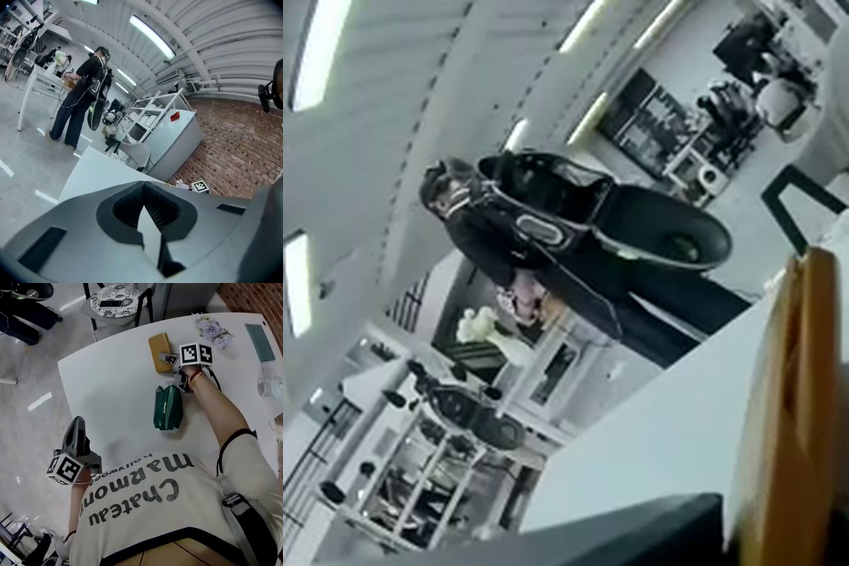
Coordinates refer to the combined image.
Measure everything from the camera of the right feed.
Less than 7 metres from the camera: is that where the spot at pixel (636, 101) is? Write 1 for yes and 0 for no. 1
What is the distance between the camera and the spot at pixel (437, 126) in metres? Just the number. 4.03
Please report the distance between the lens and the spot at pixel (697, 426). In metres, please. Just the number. 0.22
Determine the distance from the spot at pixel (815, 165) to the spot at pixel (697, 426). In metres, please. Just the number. 0.80
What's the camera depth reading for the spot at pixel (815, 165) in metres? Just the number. 0.74
